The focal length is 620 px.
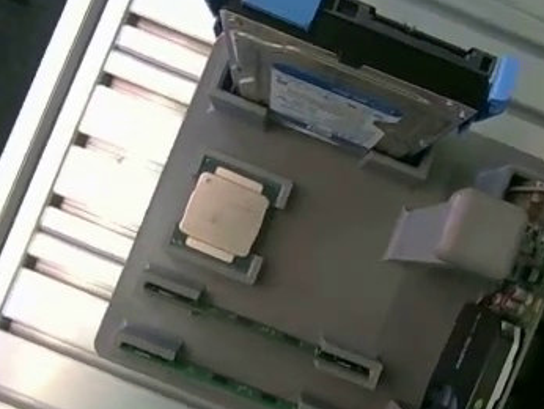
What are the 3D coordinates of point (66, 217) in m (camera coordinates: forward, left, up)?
(0.378, 0.124, -0.008)

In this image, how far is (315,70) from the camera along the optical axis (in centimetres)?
24.7

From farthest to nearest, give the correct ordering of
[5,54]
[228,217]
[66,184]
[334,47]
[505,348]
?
[5,54] → [66,184] → [228,217] → [505,348] → [334,47]

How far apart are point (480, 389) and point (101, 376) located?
0.22m

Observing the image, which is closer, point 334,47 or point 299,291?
point 334,47

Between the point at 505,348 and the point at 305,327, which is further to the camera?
the point at 305,327

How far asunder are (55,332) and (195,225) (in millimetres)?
110

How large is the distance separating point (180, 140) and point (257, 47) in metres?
0.14

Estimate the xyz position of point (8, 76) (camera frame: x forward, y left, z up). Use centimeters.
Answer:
(125.0, 52.4, 25.5)

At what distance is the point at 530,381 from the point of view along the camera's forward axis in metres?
0.36

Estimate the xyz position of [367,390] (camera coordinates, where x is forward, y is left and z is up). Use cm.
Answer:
(36.2, -5.7, -11.1)

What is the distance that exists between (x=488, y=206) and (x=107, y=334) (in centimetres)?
23.7

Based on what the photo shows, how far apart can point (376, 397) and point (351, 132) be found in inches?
6.20

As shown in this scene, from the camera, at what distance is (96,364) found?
37.2cm

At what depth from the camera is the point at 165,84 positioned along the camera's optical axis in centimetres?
38.3

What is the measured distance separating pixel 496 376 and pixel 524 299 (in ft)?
0.14

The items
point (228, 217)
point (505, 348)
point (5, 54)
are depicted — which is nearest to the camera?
point (505, 348)

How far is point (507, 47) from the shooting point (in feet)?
1.27

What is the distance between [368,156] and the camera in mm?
340

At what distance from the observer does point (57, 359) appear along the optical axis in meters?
0.37

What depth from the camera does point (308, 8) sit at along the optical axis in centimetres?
22.2

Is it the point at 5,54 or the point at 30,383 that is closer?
the point at 30,383

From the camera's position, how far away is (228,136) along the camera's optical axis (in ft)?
1.22
